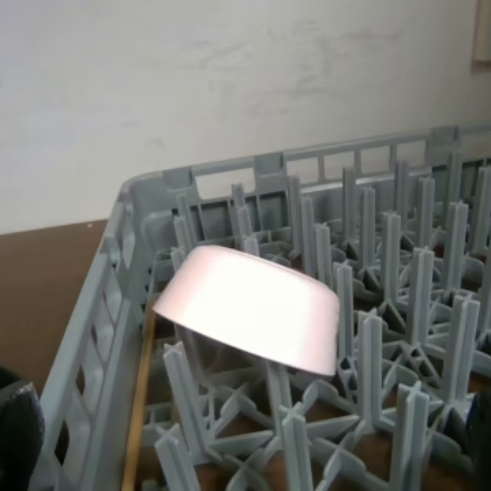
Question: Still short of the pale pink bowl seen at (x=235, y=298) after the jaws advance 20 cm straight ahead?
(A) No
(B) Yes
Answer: (A)

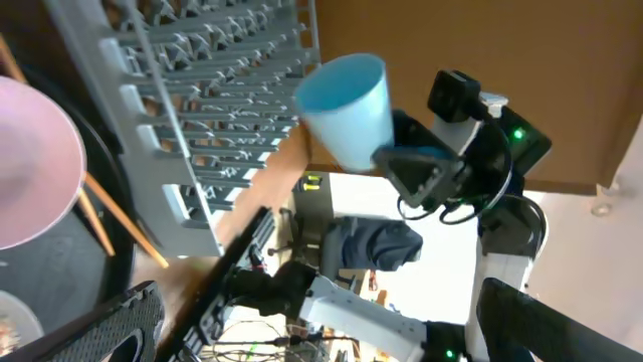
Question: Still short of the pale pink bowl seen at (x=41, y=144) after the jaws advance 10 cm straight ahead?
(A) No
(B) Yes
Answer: (B)

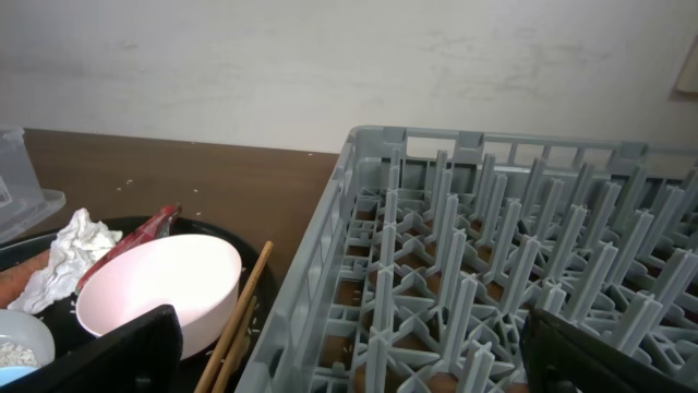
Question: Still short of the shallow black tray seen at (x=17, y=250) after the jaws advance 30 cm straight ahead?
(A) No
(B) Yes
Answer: (A)

